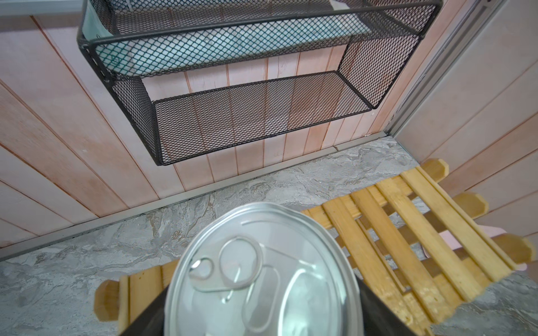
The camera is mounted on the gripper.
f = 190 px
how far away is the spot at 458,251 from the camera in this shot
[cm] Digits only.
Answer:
15.7
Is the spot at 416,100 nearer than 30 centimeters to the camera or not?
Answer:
No
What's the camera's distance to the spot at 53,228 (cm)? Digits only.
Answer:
41.5
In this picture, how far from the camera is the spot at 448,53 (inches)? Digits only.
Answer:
18.0
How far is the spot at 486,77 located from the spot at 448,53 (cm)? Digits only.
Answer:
9.4
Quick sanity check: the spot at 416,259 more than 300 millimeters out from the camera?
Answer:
No
